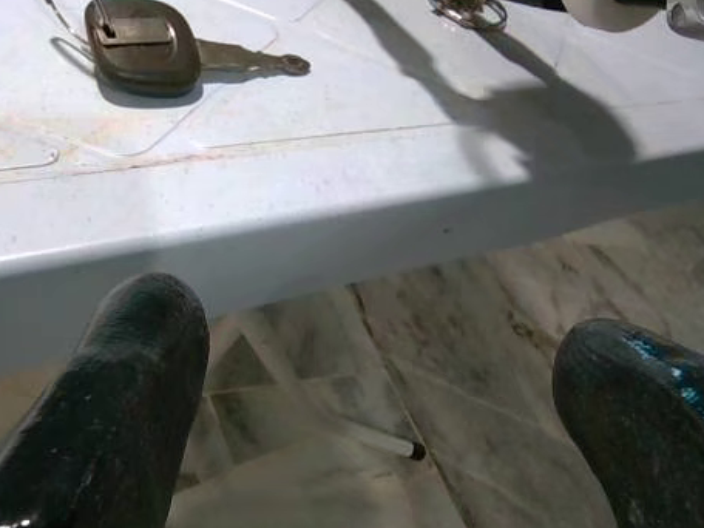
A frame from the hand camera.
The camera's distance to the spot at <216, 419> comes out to 0.89 m.
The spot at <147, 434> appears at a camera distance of 0.07 m.
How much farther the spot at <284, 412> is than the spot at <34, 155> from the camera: 0.76 m.
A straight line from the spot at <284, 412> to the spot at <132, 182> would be 0.79 m long.
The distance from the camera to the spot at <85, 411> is 0.06 m.
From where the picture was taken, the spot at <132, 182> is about 0.17 m away.
